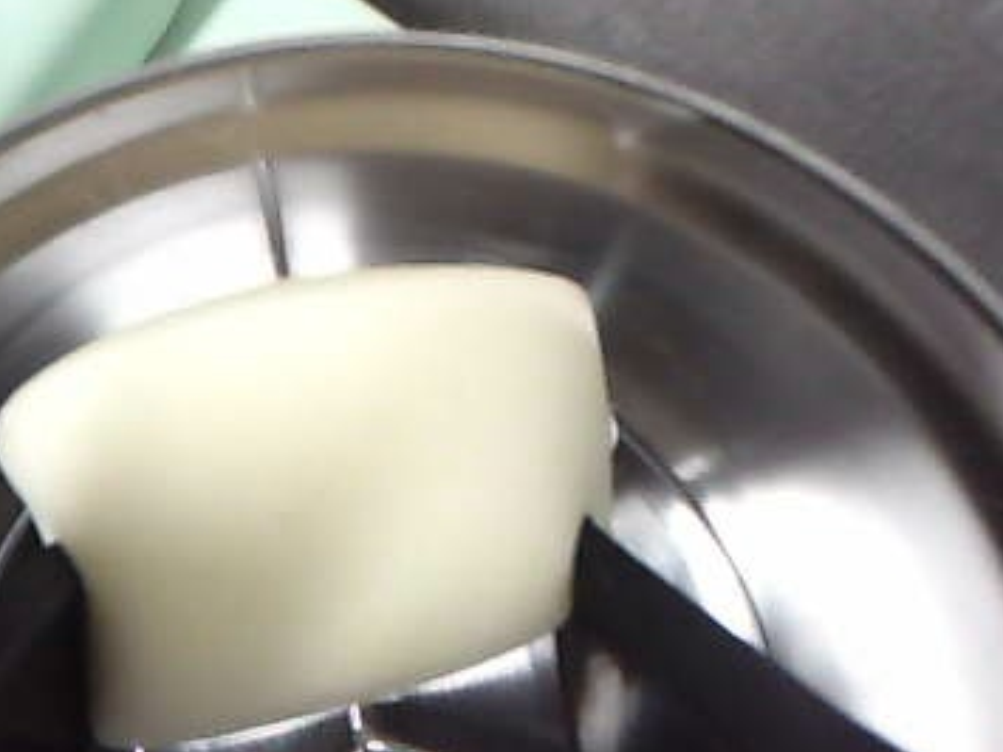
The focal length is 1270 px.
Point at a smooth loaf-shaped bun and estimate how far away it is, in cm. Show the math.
Position in the image: (303, 476)
Edges: (74, 564), (612, 411)
Apparent span = √((612 − 74)² + (564 − 411)²) = 559 px
Physical span ≈ 5.1 cm
Distance = focal length × physical span / apparent span = 1270 × 5.1 / 559 = 11.6 cm
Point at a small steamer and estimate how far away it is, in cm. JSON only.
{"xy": [868, 436], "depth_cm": 12.4}
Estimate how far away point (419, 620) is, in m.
0.109
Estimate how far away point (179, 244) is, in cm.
14.0
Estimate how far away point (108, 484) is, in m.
0.110
